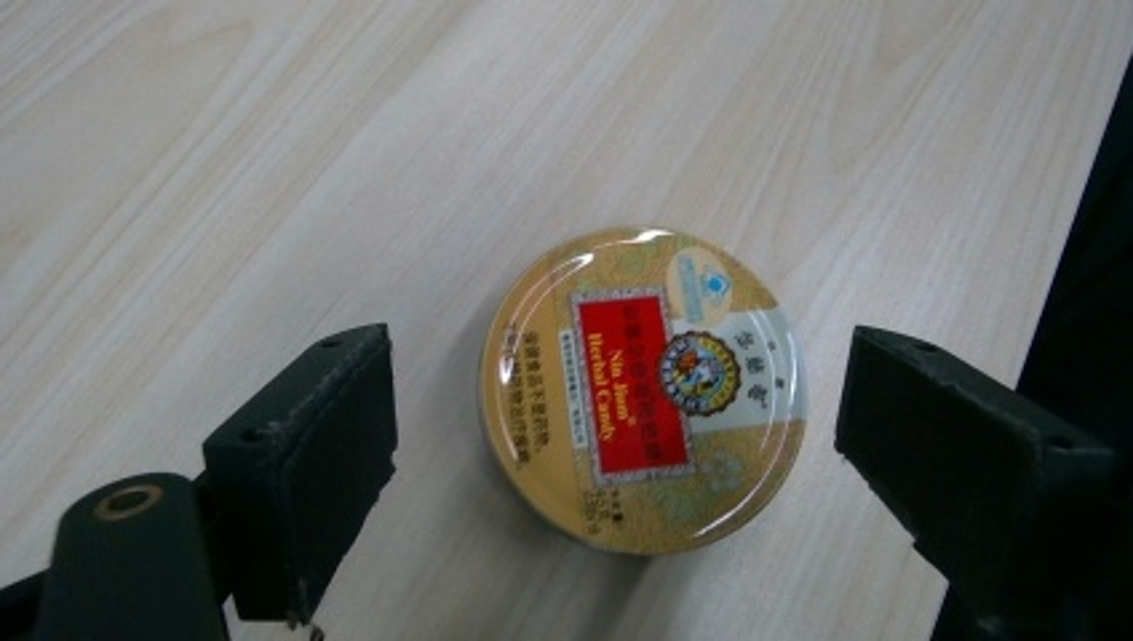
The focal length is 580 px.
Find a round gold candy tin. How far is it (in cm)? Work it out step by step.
Pixel: (642, 385)
Endpoints: (643, 231), (643, 554)
Size in the image = 554 - 231 = 323 px
Physical size ~ 6.9 cm
Distance from the camera = focal length * physical size / size in the image = 580 * 6.9 / 323 = 12.4 cm
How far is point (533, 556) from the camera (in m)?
0.134
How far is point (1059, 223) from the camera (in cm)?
17.0
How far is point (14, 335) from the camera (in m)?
0.138
